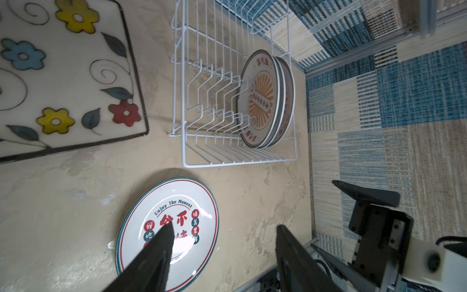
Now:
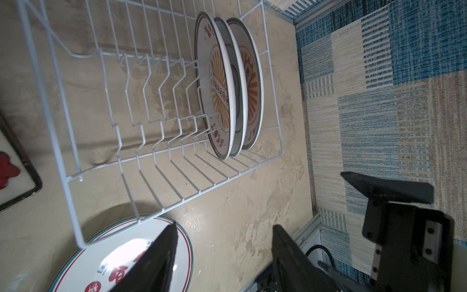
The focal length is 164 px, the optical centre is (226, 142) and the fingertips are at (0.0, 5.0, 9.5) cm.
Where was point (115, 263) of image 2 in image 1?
[166, 212]
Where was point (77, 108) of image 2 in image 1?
[165, 93]
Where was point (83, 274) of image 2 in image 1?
[147, 210]
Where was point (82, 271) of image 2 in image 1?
[145, 208]
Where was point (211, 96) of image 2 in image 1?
[247, 106]
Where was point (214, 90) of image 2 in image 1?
[252, 101]
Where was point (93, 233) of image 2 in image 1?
[156, 183]
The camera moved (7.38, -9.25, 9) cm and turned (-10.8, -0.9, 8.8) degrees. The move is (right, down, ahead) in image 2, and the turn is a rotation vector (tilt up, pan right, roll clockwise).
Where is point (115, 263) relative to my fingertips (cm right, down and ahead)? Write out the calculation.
Match in image 1: (166, 212)
Lens distortion: small
Without the rotation = (166, 212) rotated by (10.8, 0.9, -8.8) degrees = (181, 185)
Disparity in y = 185 - 263 = -78 px
Pixels from centre = 185 - 142 = 43 px
Depth = (focal length × move down - pixels from centre × move ahead) / disparity = (164 × (-9.25) - 43 × 9) / (-78) = (-1517 - 387) / (-78) = -1904 / (-78) = 24.4 cm
Right of the camera ≈ -16.5 cm
Down from the camera ≈ 17.0 cm
Offset = (right, down, depth) - fingertips = (-16.5, 17.0, 24.4) - (0.0, 5.0, 9.5) = (-16.5, 12.0, 14.9) cm
Is that point where the fingertips would close? no
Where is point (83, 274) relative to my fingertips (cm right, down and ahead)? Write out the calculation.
Match in image 1: (147, 210)
Lens distortion: small
Without the rotation = (147, 210) rotated by (10.8, 0.9, -8.8) degrees = (163, 186)
Disparity in y = 186 - 274 = -88 px
Pixels from centre = 186 - 142 = 44 px
Depth = (focal length × move down - pixels from centre × move ahead) / disparity = (164 × (-9.25) - 44 × 9) / (-88) = (-1517 - 396) / (-88) = -1913 / (-88) = 21.7 cm
Right of the camera ≈ -19.0 cm
Down from the camera ≈ 16.6 cm
Offset = (right, down, depth) - fingertips = (-19.0, 16.6, 21.7) - (0.0, 5.0, 9.5) = (-19.0, 11.6, 12.2) cm
Is that point where the fingertips would close? no
